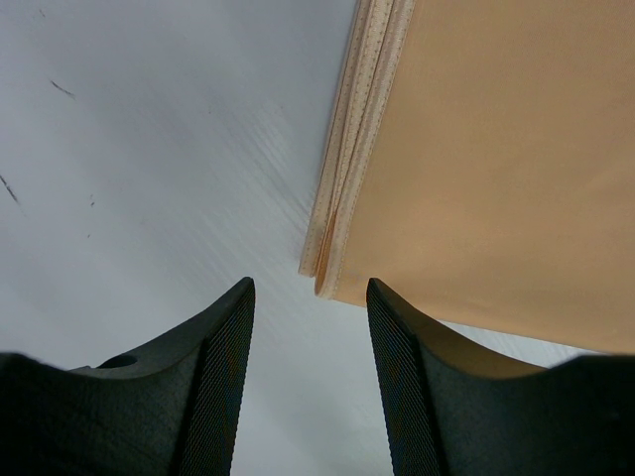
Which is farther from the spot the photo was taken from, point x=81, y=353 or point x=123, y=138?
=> Point x=81, y=353
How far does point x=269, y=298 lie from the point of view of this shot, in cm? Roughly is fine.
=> Around 22 cm
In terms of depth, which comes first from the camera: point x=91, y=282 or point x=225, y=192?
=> Point x=225, y=192
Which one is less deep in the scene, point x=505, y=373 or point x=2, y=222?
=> Point x=505, y=373
